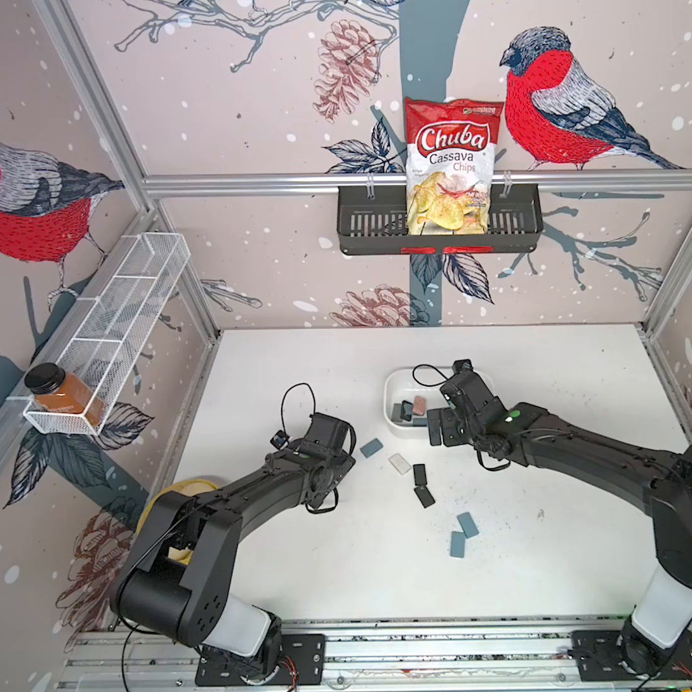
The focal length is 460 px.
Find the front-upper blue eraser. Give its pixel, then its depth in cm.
(468, 525), 89.3 cm
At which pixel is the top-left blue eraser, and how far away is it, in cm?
(373, 445), 99.8 cm
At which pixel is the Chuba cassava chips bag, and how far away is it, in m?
(450, 145), 0.865 m
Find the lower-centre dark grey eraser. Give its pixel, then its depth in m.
(424, 496), 0.925 m
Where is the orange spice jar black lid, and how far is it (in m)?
(54, 388), 0.602 m
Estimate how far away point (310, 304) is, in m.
1.227
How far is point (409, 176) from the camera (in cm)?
88.9
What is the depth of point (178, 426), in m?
1.100
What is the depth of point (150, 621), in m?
0.437
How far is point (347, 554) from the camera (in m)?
0.866
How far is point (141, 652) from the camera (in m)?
0.779
